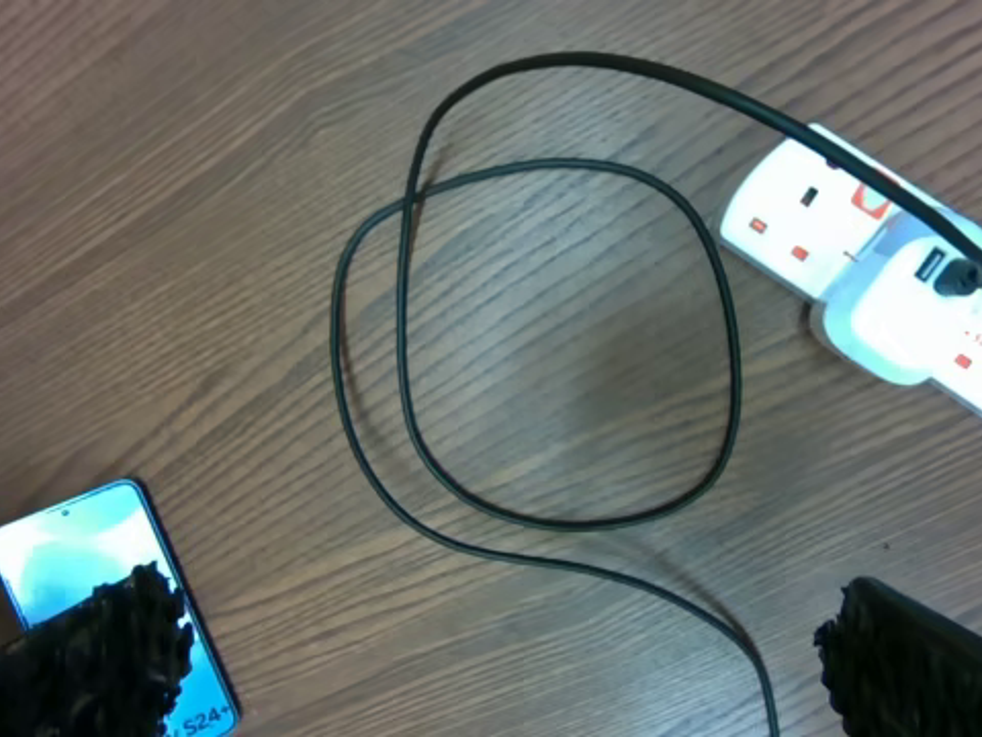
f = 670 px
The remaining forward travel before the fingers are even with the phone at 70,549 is 0.229 m.
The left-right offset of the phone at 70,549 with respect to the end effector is 0.261 m left.
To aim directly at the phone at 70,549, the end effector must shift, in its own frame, down.
